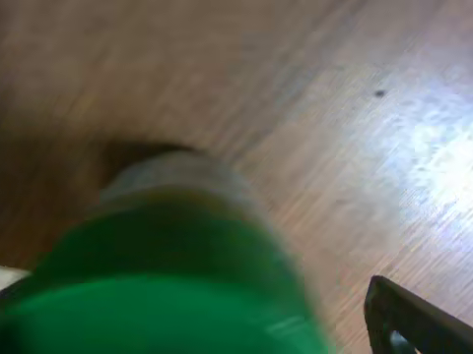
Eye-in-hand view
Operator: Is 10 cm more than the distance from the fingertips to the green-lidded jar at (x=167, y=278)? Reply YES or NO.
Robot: YES
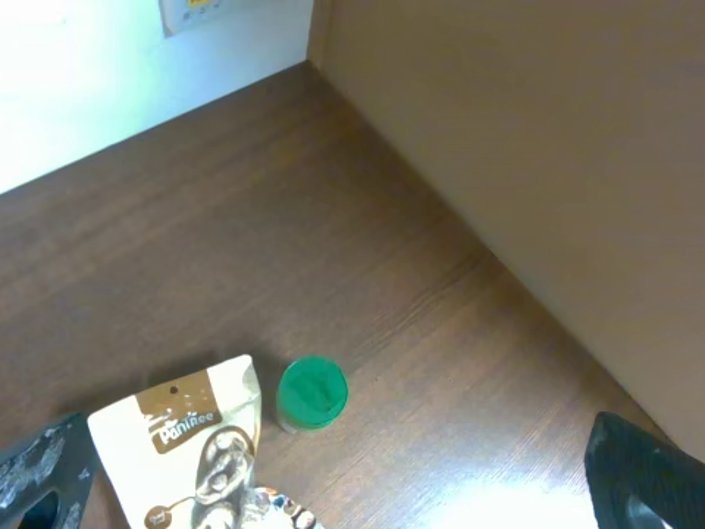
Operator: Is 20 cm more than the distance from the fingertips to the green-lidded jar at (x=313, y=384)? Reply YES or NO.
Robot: NO
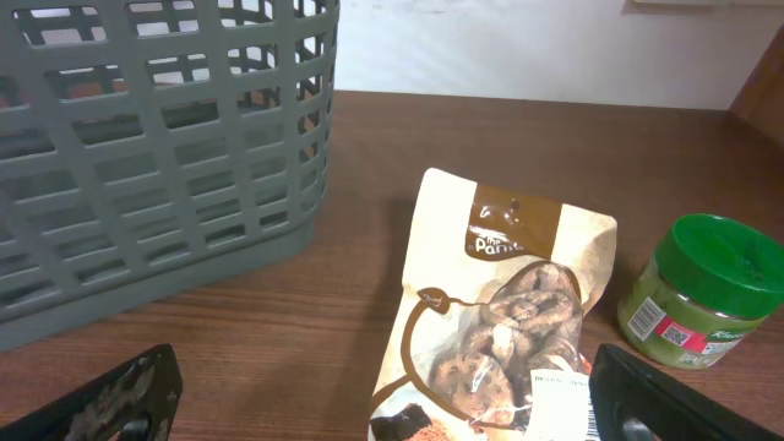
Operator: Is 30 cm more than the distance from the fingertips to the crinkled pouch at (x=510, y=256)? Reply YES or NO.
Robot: YES
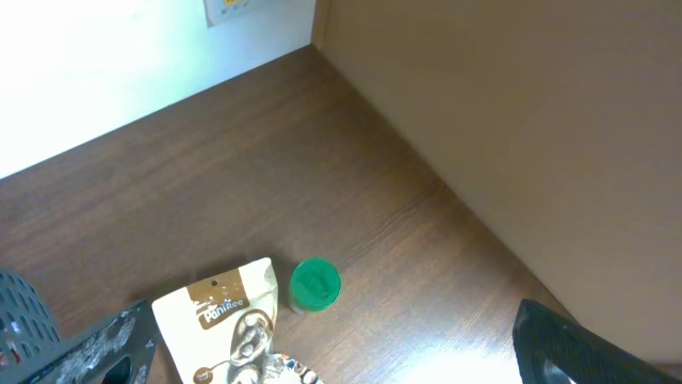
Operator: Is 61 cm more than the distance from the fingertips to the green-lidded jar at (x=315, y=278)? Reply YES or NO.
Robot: YES
